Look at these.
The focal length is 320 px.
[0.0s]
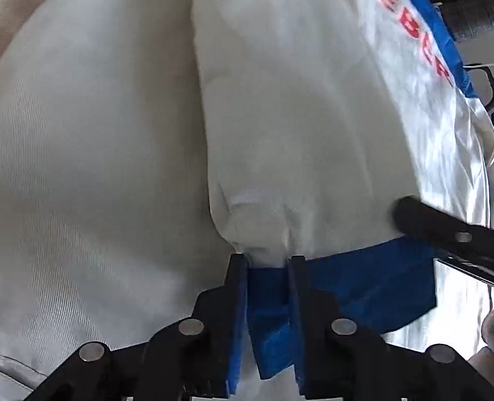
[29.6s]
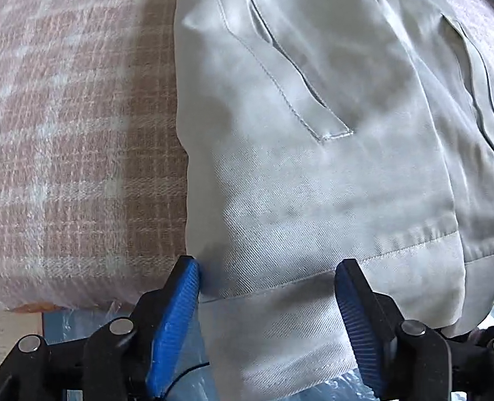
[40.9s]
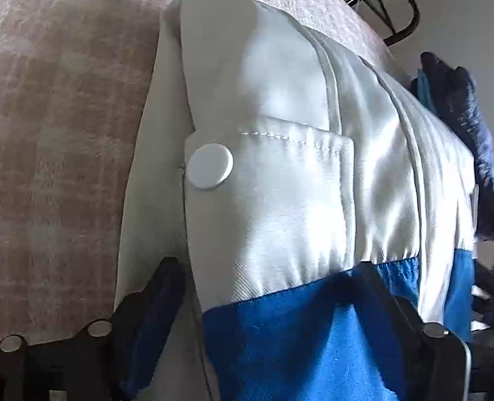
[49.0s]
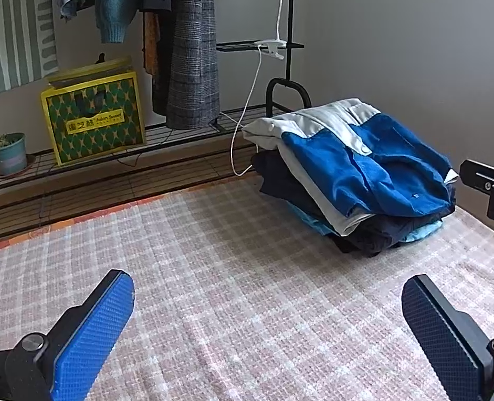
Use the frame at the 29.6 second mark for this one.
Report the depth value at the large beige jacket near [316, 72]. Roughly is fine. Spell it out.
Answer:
sixteen centimetres
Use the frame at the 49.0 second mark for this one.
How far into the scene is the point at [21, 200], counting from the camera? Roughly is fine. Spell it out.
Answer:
one hundred fourteen centimetres
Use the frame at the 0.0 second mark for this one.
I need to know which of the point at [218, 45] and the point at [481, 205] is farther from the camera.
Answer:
the point at [481, 205]
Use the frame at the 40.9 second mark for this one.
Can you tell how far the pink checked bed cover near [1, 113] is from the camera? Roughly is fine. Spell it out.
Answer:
nine centimetres
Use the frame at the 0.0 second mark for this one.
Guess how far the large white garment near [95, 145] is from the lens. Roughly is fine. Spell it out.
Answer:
thirteen centimetres
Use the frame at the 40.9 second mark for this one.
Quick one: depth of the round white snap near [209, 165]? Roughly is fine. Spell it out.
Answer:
nine centimetres
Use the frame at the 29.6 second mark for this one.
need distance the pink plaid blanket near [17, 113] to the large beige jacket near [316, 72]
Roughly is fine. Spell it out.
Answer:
eighteen centimetres
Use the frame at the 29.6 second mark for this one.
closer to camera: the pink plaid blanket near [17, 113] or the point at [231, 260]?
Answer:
the point at [231, 260]
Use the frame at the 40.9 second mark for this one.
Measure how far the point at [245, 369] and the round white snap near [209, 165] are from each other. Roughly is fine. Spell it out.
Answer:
six centimetres
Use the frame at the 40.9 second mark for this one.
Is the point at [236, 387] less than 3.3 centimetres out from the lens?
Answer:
no
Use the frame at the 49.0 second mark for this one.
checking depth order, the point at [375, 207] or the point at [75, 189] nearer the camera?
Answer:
the point at [375, 207]
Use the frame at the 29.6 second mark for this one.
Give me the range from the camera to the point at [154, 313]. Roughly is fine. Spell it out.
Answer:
eight centimetres
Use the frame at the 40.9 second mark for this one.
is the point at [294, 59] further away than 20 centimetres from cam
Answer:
no
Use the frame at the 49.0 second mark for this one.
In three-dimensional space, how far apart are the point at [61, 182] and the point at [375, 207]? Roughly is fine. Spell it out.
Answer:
one hundred thirty centimetres
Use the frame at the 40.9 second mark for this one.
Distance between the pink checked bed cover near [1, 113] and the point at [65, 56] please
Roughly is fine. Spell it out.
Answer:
four centimetres
